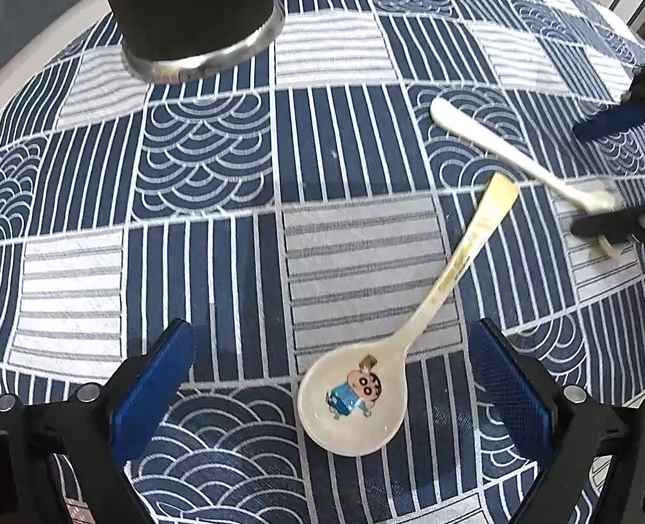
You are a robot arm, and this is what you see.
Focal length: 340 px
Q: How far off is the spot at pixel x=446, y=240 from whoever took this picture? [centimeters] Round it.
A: 15
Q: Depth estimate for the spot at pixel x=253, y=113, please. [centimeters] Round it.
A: 16
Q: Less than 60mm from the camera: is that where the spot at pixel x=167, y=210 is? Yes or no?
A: No.
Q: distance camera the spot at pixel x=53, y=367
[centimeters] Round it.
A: 12
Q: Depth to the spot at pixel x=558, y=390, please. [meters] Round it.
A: 0.07
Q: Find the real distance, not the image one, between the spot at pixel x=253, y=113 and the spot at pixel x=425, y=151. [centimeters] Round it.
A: 9
